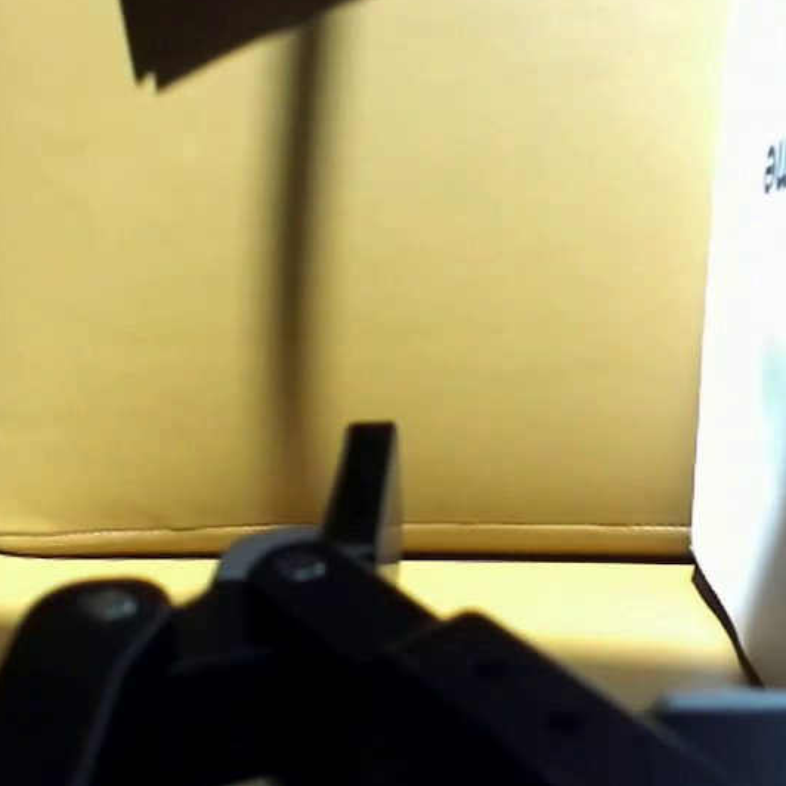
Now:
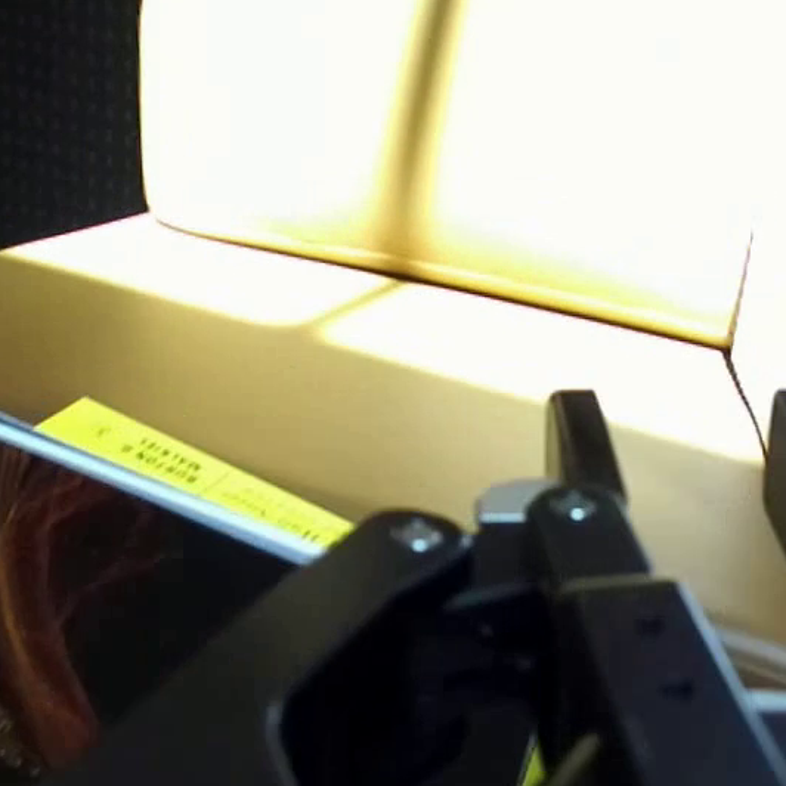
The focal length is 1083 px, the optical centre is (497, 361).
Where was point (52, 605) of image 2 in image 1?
out of view
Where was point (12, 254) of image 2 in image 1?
out of view
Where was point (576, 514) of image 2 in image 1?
on the gripper
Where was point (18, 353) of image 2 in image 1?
out of view
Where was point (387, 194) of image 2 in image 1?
[270, 435]
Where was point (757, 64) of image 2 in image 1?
[716, 150]
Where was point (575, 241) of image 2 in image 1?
[528, 446]
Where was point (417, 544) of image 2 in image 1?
on the gripper
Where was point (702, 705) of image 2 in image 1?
on the gripper
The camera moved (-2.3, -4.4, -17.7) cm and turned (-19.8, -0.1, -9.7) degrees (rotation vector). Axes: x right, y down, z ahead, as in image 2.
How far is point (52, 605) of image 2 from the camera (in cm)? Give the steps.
Same point in image 1: out of view, so can't triangulate
Depth ~ 38.7 cm
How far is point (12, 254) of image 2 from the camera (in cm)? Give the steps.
Same point in image 1: out of view, so can't triangulate
Depth ~ 61.0 cm
